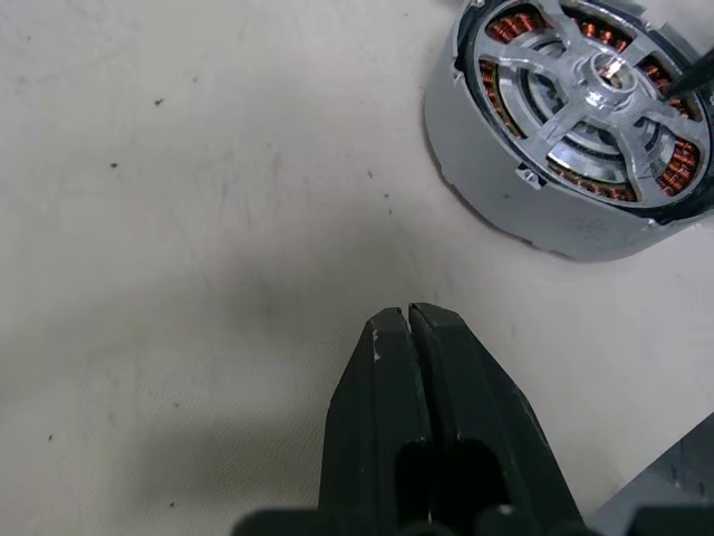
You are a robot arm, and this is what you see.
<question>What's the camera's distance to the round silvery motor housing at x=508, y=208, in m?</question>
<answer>0.128 m.</answer>
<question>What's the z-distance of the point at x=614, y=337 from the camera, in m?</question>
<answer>0.129 m.</answer>
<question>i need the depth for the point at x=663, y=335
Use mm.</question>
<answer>133 mm.</answer>
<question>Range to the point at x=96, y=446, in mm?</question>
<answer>89 mm.</answer>
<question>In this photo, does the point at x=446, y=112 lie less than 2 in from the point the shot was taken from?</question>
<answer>No.</answer>
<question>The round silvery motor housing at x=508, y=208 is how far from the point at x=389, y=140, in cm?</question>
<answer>4.2 cm.</answer>
